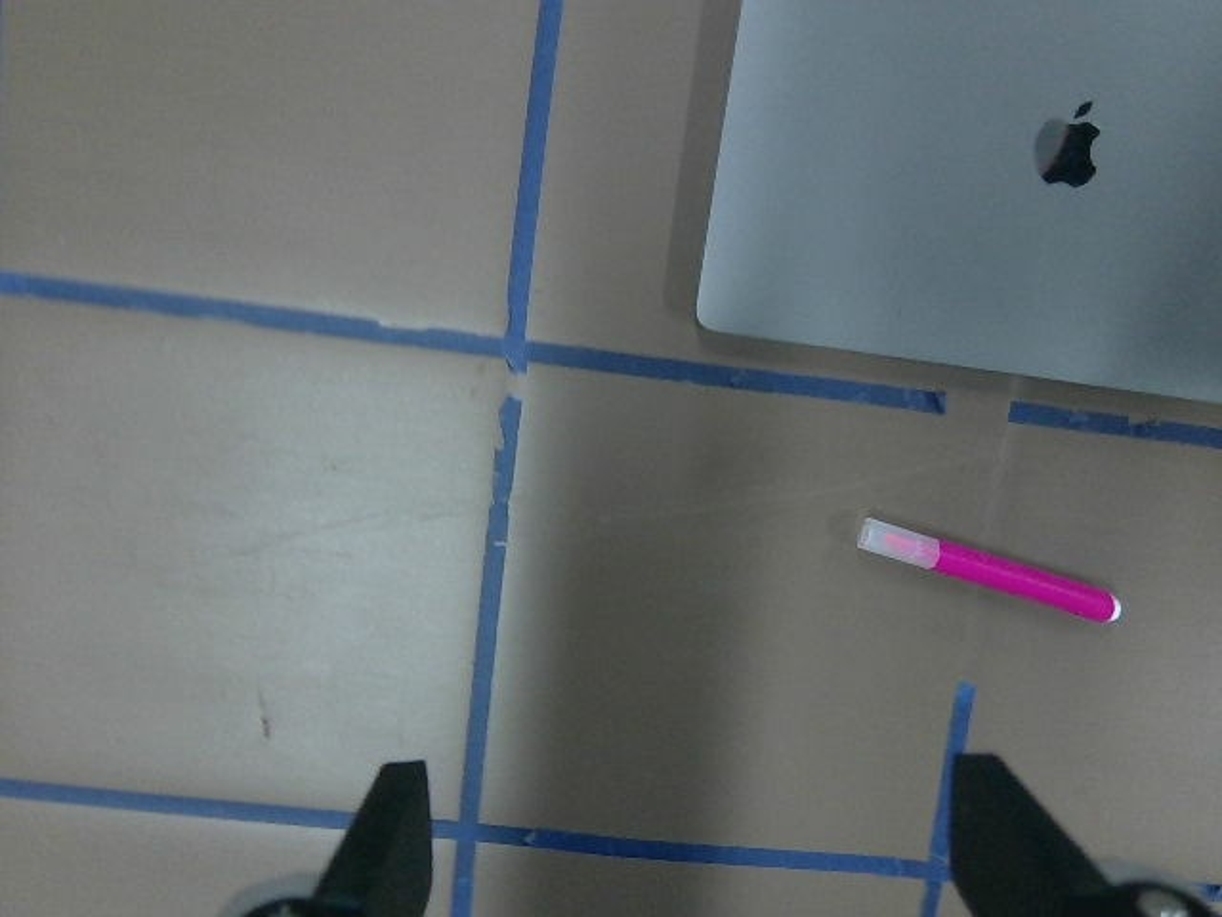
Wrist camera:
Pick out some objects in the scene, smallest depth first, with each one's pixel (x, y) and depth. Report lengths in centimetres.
1. silver laptop: [1033, 188]; 40.2 cm
2. pink marker: [1089, 602]; 43.1 cm

